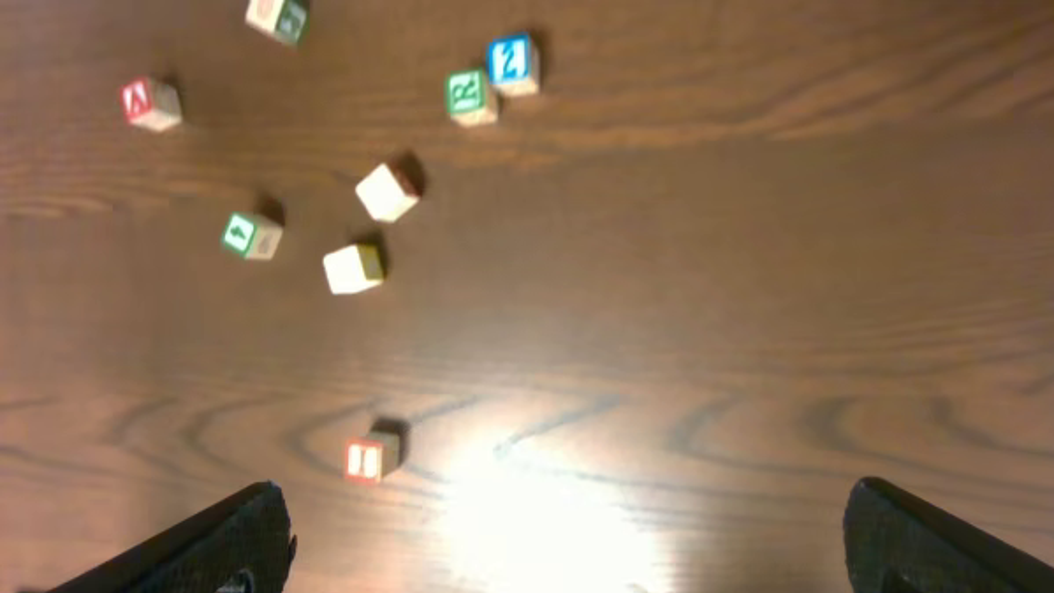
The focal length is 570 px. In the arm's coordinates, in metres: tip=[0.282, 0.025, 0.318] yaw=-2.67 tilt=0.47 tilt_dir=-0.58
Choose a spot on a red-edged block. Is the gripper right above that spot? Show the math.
Red-edged block: pixel (373, 451)
Spot straight below the gripper: (670, 351)
Gap right in the image ≈ -0.224 m
Gap up in the image ≈ -0.083 m
Image right, in the arm's axes = (cos(yaw), sin(yaw)) = (cos(-2.67), sin(-2.67)) = (-0.891, -0.454)
Image up, in the arm's axes = (-sin(yaw), cos(yaw)) = (0.454, -0.891)
Move = gap right × image right + gap up × image up = -0.224 × (-0.891, -0.454) + (-0.083) × (0.454, -0.891) = (0.162, 0.176) m
New position = tip + move = (0.282, 0.025) + (0.162, 0.176) = (0.444, 0.201) m
Length of the move = √(0.162² + 0.176²) = 0.239 m
Lined up (within 0.02 m)? 0.239 ≥ 0.02, so no
